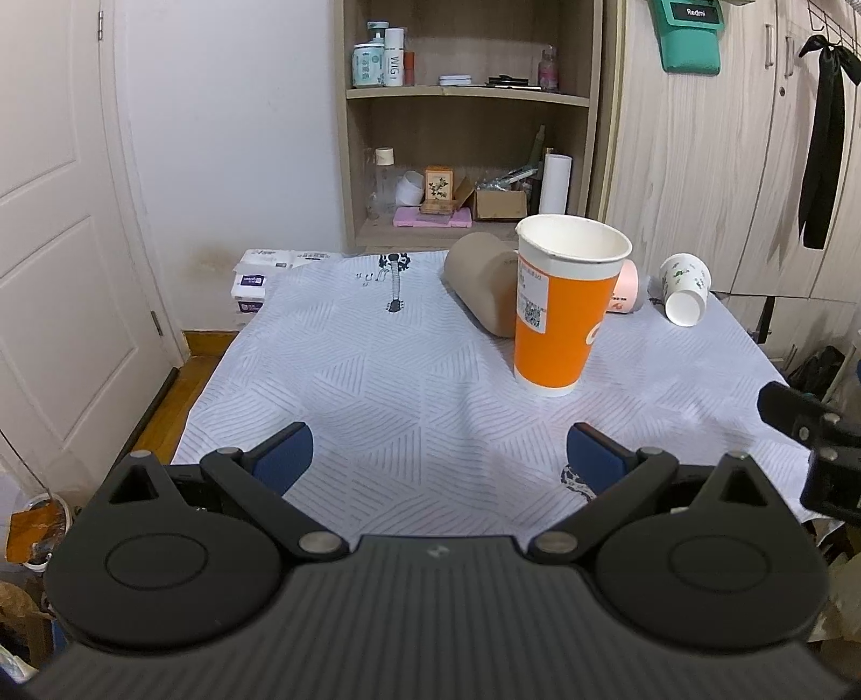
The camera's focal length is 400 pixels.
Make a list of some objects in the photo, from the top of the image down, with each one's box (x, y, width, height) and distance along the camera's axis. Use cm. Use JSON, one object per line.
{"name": "clear glass bottle", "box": [538, 46, 21, 47], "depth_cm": 80.1}
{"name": "clear glass bottle", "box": [375, 148, 23, 68], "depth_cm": 87.9}
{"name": "white paper roll", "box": [539, 154, 33, 60], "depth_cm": 77.7}
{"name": "cardboard box", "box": [425, 166, 31, 35], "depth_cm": 91.5}
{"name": "cardboard box", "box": [472, 190, 56, 30], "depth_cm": 86.5}
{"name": "orange paper cup", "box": [514, 214, 118, 182], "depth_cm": 24.6}
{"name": "pink cup", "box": [608, 260, 31, 53], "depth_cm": 40.4}

